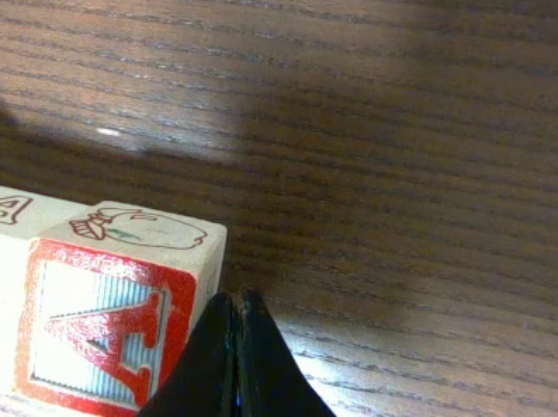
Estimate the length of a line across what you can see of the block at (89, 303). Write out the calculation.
Real size ~ 2.9 cm
Opposite edges: (26, 289), (192, 327)
Size in pixels = sqrt((192 - 26)**2 + (327 - 289)**2) = 170 px
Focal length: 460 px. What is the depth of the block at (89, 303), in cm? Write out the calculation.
Distance = focal length * real size / size in pixels = 460 * 2.9 / 170 = 7.8 cm
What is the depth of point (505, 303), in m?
0.094
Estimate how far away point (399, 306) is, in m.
0.097
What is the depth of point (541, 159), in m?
0.089
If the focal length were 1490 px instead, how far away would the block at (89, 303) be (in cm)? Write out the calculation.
Distance = focal length * real size / size in pixels = 1490 * 2.9 / 170 = 25.4 cm
